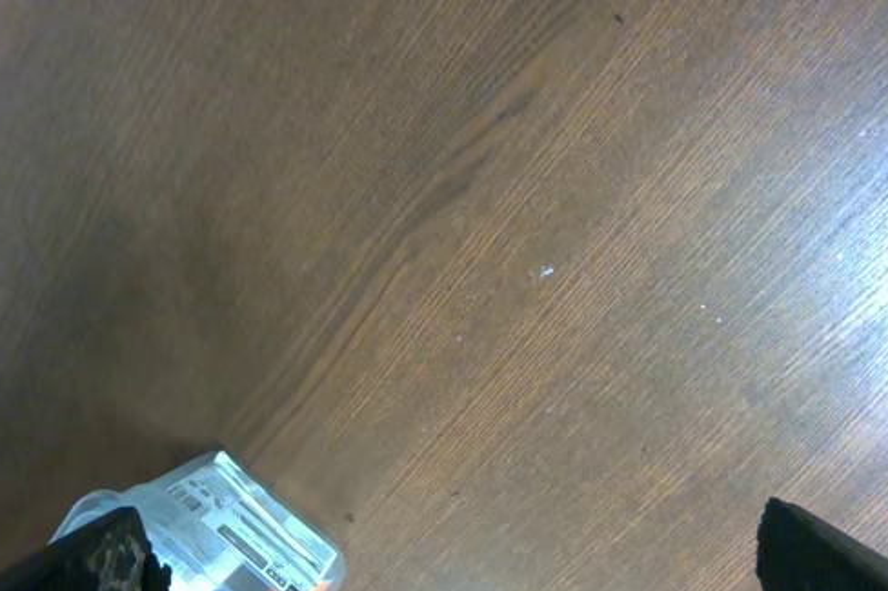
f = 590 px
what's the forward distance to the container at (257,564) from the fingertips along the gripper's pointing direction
15.0 cm forward.

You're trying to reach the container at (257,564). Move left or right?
I'd say left.

